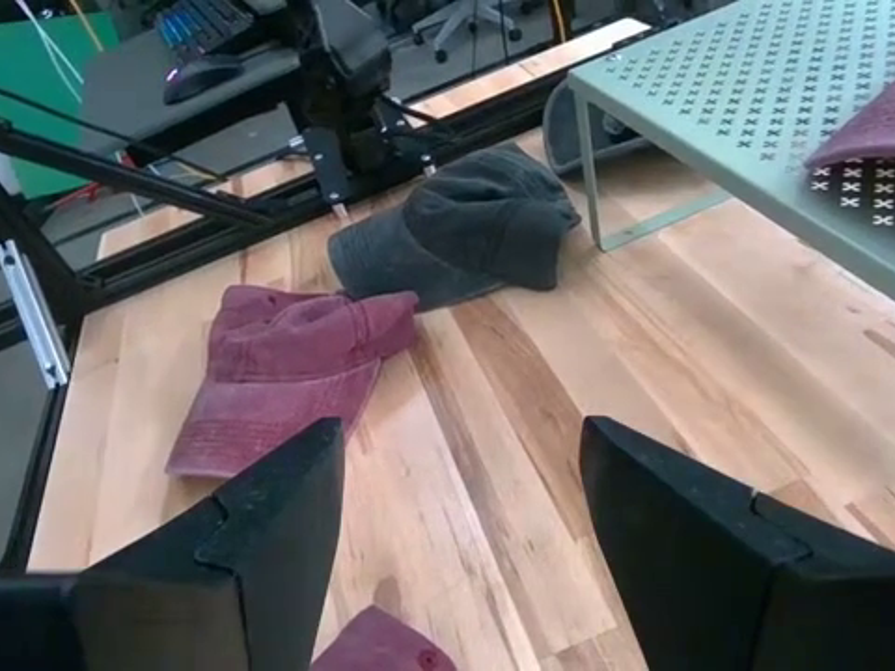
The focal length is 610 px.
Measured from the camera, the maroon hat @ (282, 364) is 43.6 centimetres away.
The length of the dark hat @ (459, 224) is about 21.7 centimetres.
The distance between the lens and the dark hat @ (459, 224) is 49.4 centimetres.
